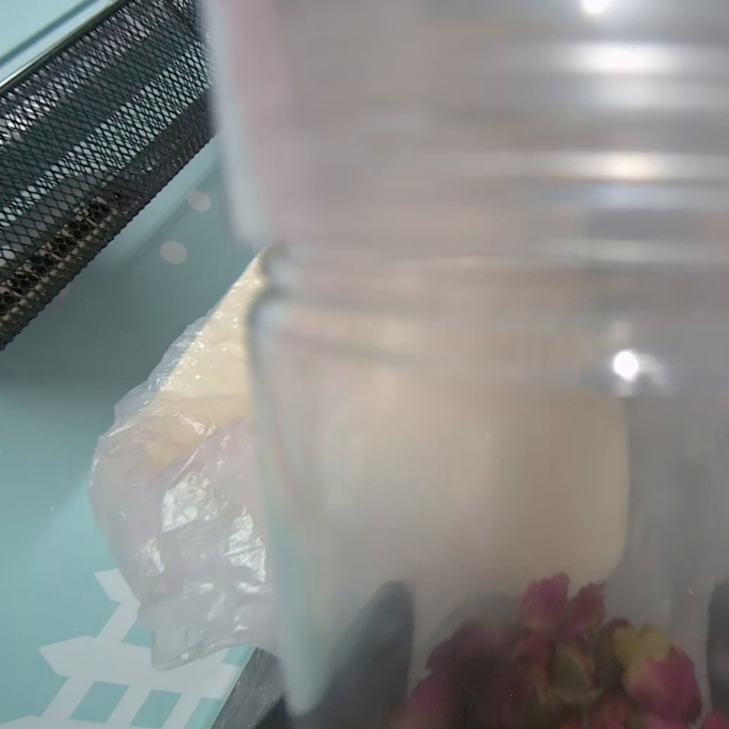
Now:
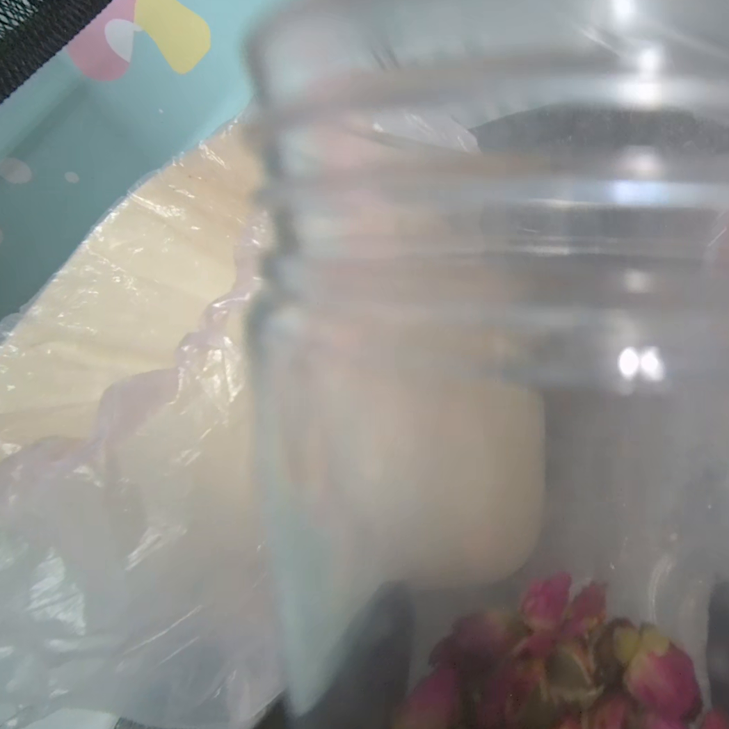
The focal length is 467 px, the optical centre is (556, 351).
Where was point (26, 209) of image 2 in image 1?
[204, 232]
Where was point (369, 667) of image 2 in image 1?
on the gripper
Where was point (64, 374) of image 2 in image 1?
[233, 369]
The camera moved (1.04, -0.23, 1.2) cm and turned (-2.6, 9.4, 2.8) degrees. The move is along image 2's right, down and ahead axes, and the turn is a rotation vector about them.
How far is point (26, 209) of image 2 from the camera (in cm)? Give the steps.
Match in image 1: (204, 232)
Lens distortion: small, but non-square pixels can throw off triangulation
Estimated depth ≈ 42.2 cm
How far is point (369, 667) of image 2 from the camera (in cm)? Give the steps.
Match in image 1: it moves with the camera, so can't triangulate
Estimated depth ≈ 7.5 cm
